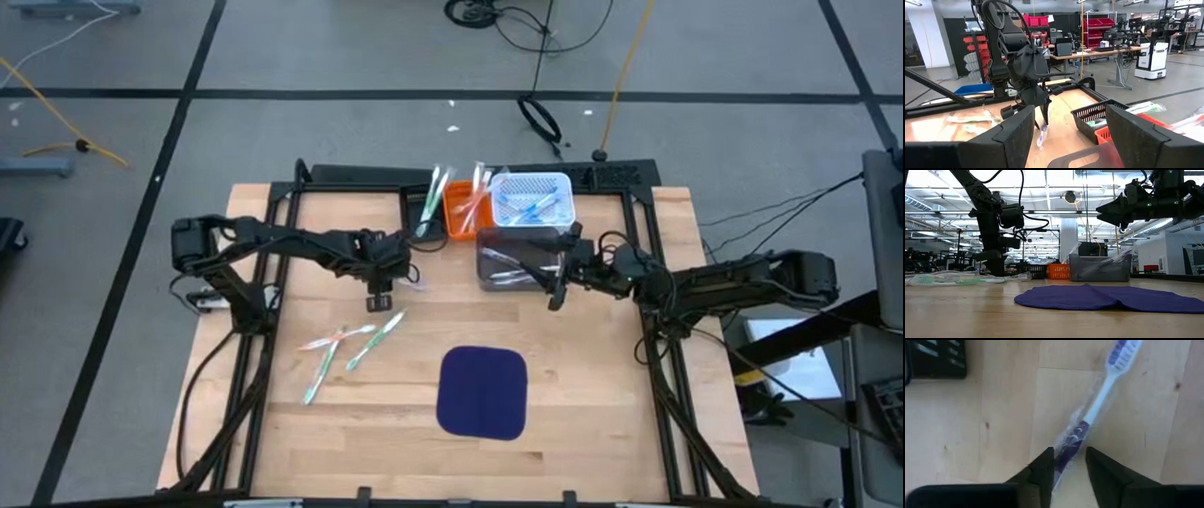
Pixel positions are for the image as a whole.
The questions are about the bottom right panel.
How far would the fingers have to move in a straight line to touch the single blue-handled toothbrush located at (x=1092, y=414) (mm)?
36
